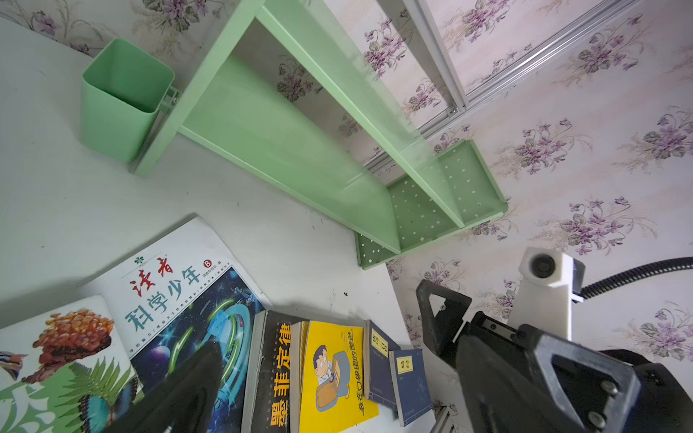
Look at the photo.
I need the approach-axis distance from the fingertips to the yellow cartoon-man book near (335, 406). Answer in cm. 15.5 cm
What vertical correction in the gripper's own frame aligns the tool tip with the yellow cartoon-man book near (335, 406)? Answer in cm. 34.0 cm down
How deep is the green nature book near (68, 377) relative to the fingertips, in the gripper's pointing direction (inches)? 2.5 in
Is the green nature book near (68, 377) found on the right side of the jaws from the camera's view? No
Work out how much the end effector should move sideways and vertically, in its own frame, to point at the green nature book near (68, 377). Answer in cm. 22.3 cm left, 11.5 cm down
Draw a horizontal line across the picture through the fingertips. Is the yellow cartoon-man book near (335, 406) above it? No
